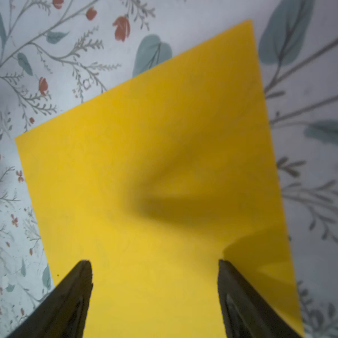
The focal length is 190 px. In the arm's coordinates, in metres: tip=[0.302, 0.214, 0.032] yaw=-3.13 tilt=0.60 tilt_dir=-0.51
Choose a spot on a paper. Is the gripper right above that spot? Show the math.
Paper: pixel (149, 163)
Going straight down, the gripper lands at: (169, 250)
Offset right in the image ~ -0.013 m
Offset up in the image ~ 0.048 m
Image right, in the arm's axes = (cos(yaw), sin(yaw)) = (cos(-3.13), sin(-3.13)) = (-1.000, -0.012)
Image up, in the arm's axes = (-sin(yaw), cos(yaw)) = (0.012, -1.000)
Move = offset right * image right + offset up * image up = -0.013 * (-1.000, -0.012) + 0.048 * (0.012, -1.000) = (0.014, -0.048) m
Target = tip + move = (0.302, 0.214) + (0.014, -0.048) = (0.316, 0.166) m
Distance to move = sqrt(0.014**2 + (-0.048)**2) = 0.050 m
Lined up (within 0.02 m)? 0.050 >= 0.02, so no
